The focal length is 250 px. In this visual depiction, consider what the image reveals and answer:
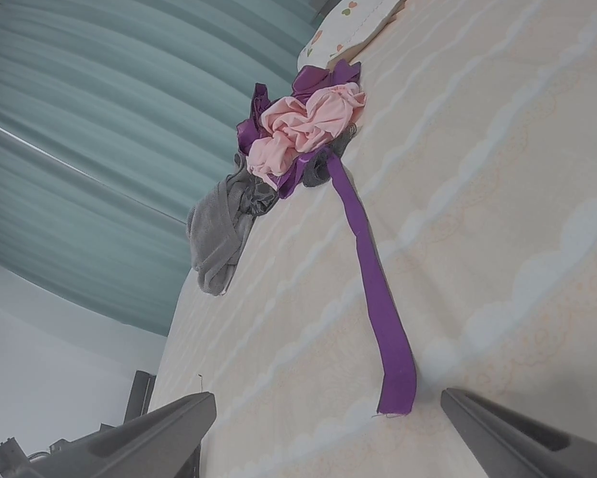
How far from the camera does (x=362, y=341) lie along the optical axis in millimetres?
134

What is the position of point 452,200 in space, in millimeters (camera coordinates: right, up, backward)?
(85, 24, -124)

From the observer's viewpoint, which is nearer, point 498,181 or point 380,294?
point 498,181

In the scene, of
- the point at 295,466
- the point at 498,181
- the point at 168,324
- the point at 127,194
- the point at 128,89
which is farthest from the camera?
the point at 168,324

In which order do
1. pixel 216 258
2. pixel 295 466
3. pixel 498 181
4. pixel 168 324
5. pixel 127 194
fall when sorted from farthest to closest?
pixel 168 324 → pixel 127 194 → pixel 216 258 → pixel 295 466 → pixel 498 181

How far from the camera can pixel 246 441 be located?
0.185 meters

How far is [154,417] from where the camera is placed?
5.9 centimetres

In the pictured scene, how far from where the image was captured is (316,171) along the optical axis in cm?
30.1

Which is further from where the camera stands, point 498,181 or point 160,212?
point 160,212

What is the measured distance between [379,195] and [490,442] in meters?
0.168

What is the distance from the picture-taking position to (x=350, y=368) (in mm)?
131

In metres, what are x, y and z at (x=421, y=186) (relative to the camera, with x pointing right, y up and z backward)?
(0.079, 0.035, -0.150)

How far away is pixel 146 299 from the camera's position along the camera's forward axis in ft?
7.284

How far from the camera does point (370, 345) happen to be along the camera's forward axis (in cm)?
12.8

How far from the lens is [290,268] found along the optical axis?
0.869 feet

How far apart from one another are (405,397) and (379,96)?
308mm

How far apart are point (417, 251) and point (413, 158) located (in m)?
0.080

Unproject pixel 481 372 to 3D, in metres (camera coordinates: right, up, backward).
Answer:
(0.069, -0.049, -0.071)

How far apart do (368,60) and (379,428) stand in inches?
20.44

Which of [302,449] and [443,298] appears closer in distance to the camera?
[443,298]

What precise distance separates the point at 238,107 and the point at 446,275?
1.590 meters

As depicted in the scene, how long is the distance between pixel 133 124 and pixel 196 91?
455mm

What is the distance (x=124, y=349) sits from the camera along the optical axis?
86.52 inches
